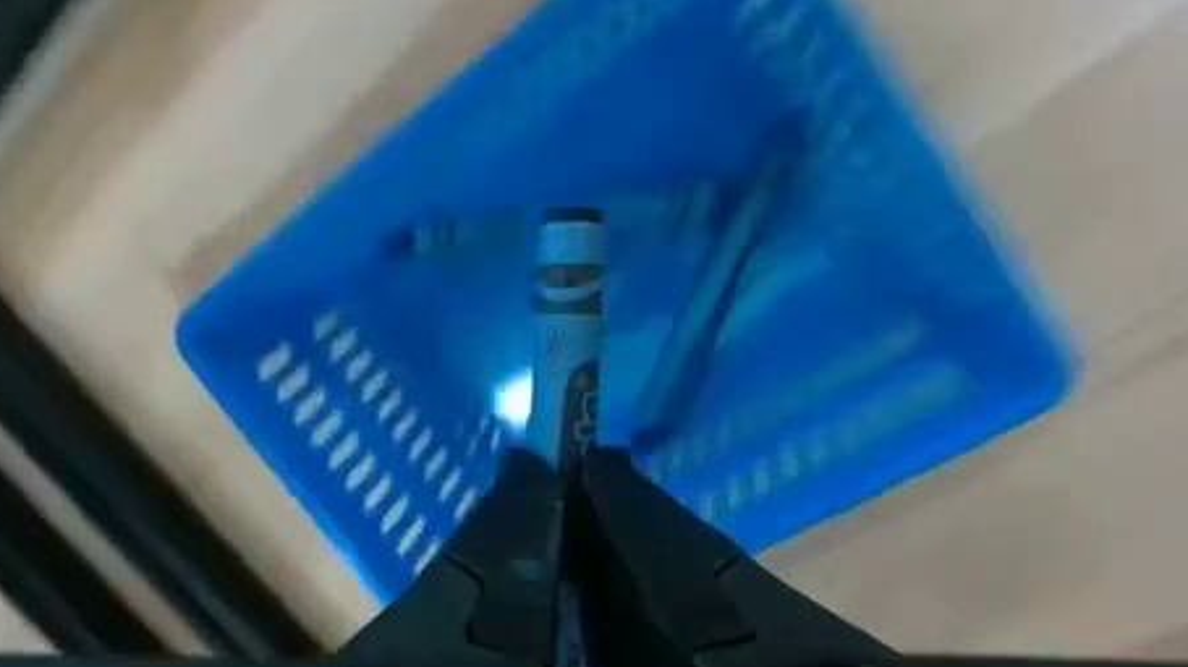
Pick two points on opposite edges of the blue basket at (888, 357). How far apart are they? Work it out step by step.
Real size ≈ 15.3 cm
Opposite edges: (322, 527), (915, 115)
Size in the image = √((915 - 322)² + (527 - 115)²) = 722 px
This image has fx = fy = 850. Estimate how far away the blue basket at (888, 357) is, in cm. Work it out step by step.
Distance from the camera = focal length × real size / size in the image = 850 × 15.3 / 722 = 18.0 cm
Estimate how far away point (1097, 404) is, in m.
0.204
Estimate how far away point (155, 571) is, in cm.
27.9
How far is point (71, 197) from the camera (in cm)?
25.7
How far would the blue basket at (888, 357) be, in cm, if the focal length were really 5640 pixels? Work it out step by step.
Distance from the camera = focal length × real size / size in the image = 5640 × 15.3 / 722 = 119.5 cm
